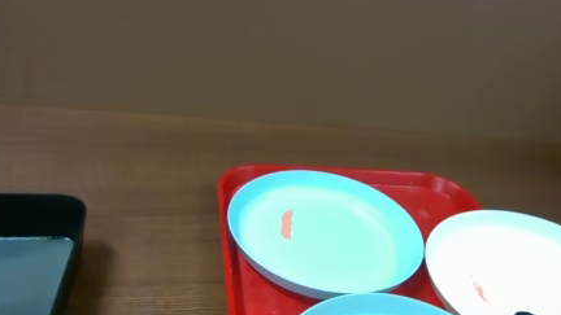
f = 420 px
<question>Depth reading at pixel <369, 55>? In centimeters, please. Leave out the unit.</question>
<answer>61.5</answer>
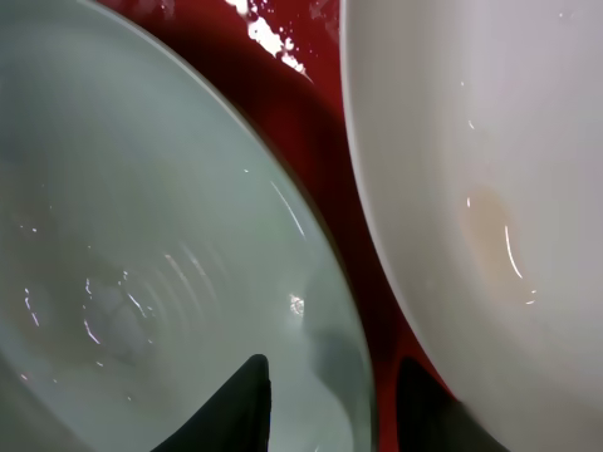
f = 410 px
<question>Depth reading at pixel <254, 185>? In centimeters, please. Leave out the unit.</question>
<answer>9.5</answer>
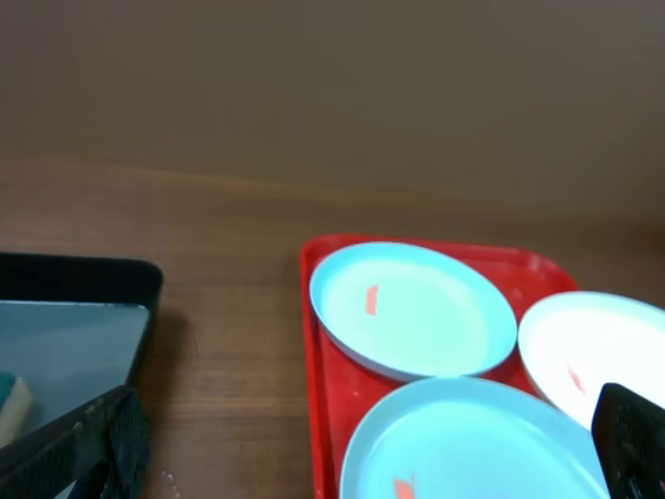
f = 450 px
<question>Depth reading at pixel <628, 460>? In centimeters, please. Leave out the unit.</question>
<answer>7.8</answer>
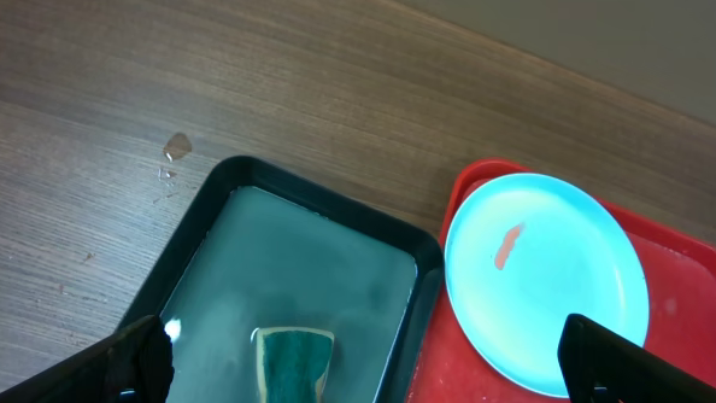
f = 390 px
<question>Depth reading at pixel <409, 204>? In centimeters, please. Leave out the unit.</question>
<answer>34.8</answer>
